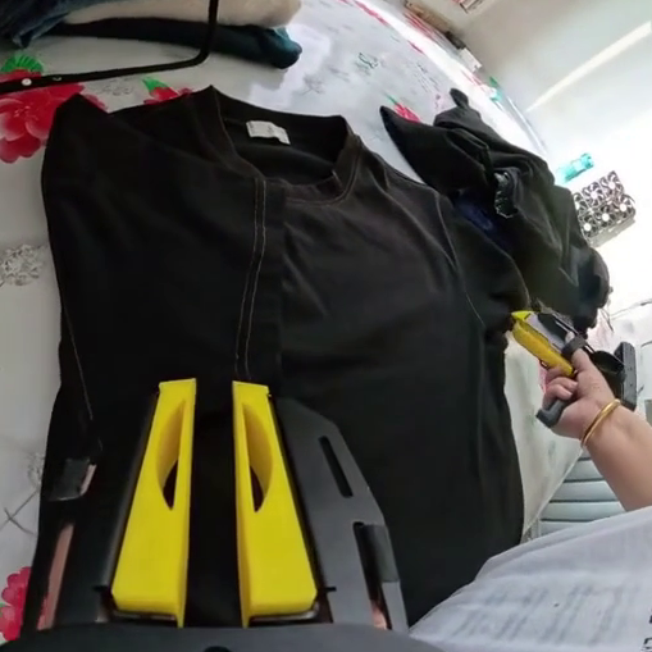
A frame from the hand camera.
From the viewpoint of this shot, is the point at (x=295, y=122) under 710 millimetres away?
Yes

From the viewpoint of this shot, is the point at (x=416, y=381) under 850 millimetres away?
Yes

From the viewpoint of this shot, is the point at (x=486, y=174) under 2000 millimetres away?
Yes

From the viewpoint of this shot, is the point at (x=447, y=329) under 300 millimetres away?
No

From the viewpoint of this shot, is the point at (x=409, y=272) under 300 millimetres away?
No

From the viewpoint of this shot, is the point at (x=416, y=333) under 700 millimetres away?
Yes

